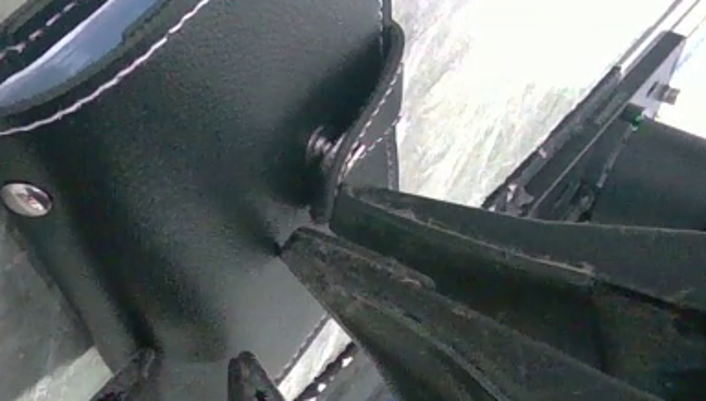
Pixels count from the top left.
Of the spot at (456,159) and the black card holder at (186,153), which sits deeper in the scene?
spot at (456,159)

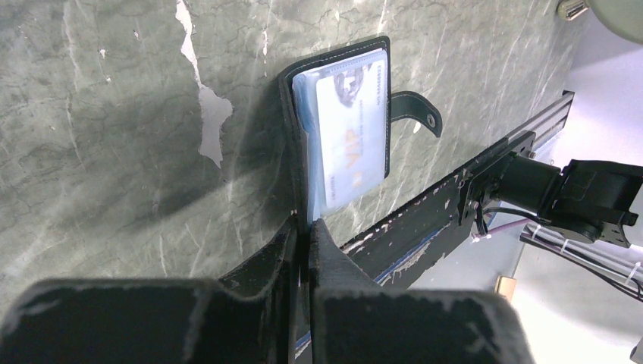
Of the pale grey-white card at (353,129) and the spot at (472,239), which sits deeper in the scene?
spot at (472,239)

